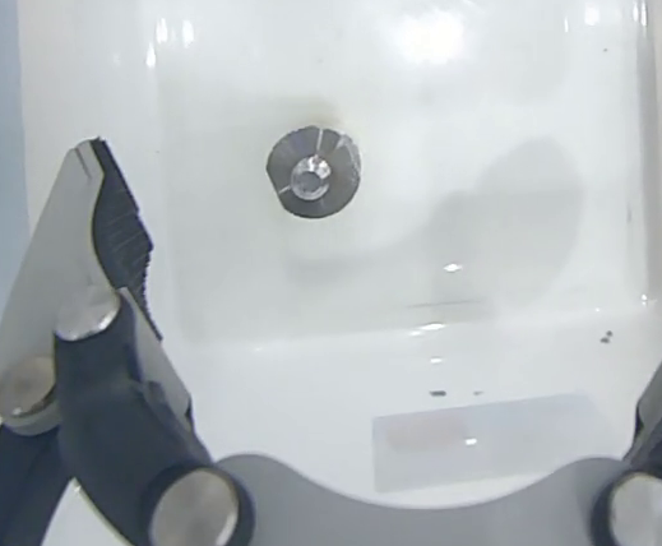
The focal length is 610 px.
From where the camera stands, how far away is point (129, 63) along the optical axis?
0.203 meters

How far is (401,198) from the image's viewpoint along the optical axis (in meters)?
0.213

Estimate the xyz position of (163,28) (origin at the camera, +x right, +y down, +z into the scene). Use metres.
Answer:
(-0.056, -0.078, 0.199)

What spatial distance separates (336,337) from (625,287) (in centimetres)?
10.6

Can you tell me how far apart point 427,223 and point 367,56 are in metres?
0.062

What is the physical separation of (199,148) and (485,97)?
9.7 centimetres

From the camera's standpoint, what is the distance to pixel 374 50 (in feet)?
0.648

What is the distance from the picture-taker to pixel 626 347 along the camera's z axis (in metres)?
0.225

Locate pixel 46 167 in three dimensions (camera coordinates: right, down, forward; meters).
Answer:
(-0.092, -0.035, 0.213)

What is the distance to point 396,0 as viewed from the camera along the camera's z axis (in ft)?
0.630

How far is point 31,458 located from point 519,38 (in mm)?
173

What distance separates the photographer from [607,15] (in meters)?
0.189

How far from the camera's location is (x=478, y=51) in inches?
7.70

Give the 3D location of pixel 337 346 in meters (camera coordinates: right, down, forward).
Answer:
(0.002, 0.024, 0.230)

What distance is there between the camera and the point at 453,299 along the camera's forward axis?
224mm

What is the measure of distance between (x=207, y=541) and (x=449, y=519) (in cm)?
2.2

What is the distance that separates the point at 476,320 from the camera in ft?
0.741

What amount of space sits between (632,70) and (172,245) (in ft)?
0.557
